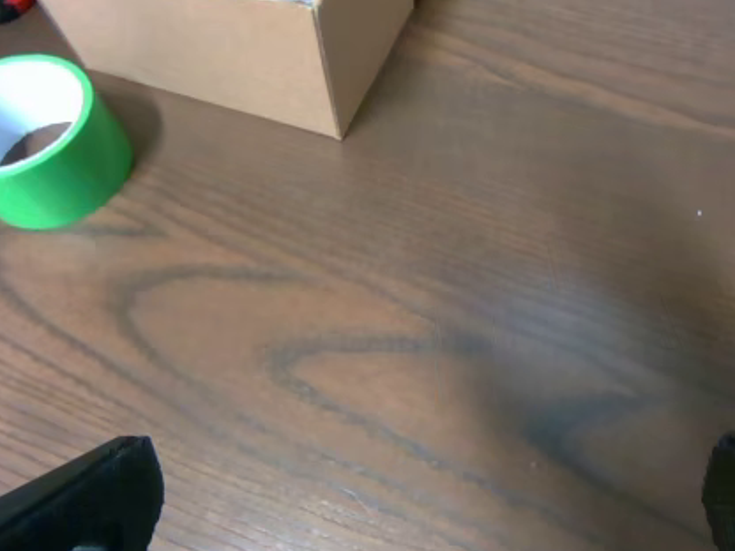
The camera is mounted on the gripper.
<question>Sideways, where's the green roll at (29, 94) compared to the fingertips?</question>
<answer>242 millimeters to the left</answer>
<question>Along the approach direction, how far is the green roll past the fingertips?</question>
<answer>about 280 millimeters</answer>
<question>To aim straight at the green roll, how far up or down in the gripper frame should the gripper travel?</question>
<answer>24 millimeters up</answer>
